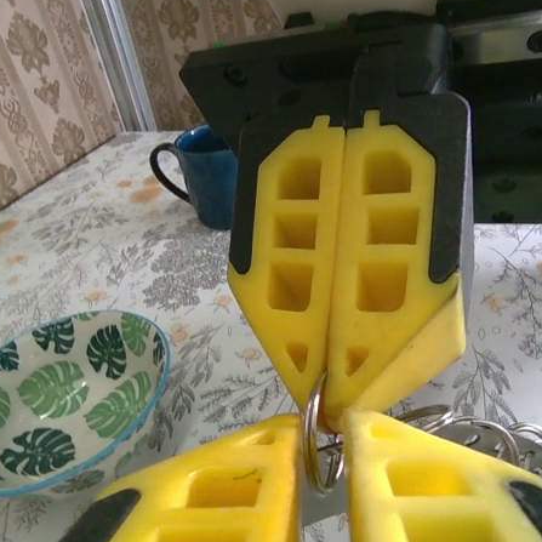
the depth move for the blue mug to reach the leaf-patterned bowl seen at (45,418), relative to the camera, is closer
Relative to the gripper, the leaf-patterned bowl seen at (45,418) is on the left.
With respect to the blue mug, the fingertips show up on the right side of the frame.
